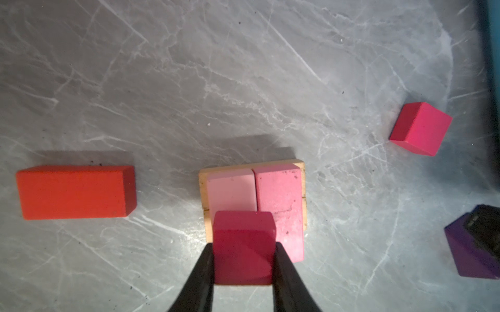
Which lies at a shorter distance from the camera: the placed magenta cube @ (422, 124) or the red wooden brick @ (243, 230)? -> red wooden brick
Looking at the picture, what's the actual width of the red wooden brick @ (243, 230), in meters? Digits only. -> 0.029
